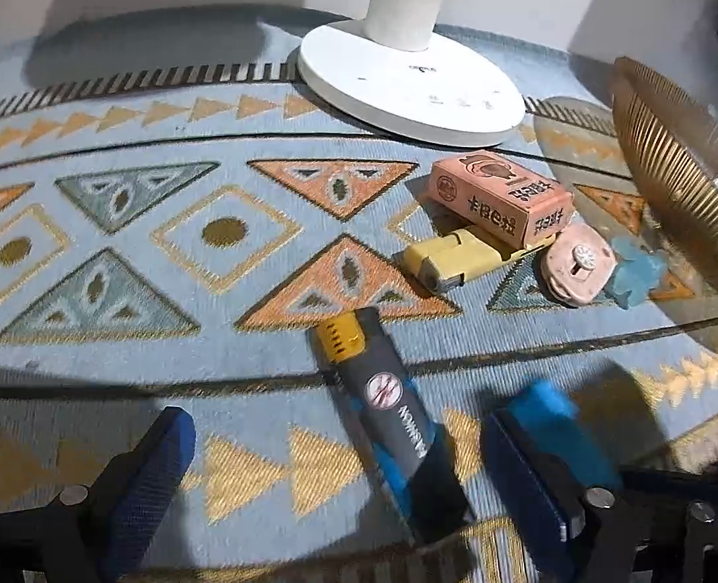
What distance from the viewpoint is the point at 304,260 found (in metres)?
0.156

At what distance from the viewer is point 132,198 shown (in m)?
0.156

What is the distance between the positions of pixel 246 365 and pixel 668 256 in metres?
0.275

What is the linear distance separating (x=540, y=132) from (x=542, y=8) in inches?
6.50

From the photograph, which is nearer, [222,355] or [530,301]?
[222,355]

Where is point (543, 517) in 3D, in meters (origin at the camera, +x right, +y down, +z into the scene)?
(0.041, 0.049, 0.072)

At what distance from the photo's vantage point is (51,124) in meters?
0.174

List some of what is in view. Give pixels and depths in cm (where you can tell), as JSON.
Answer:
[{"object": "pink box", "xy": [501, 198], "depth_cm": 15.5}, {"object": "ribbed gold dish", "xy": [715, 190]}, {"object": "yellow lighter", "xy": [454, 260], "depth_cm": 15.6}]

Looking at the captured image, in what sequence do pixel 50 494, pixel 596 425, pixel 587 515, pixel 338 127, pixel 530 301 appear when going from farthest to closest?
1. pixel 338 127
2. pixel 530 301
3. pixel 596 425
4. pixel 50 494
5. pixel 587 515

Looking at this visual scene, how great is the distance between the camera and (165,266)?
14.2cm

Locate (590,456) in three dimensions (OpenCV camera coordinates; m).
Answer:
(0.079, 0.054, 0.113)

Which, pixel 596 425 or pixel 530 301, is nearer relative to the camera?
pixel 596 425

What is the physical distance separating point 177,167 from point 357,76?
117mm

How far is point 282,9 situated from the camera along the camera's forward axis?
27.3 cm

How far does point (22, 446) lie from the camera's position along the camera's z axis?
93 millimetres

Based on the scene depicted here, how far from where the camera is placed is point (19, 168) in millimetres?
153

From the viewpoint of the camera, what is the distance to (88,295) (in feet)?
0.420

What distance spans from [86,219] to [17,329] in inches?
2.26
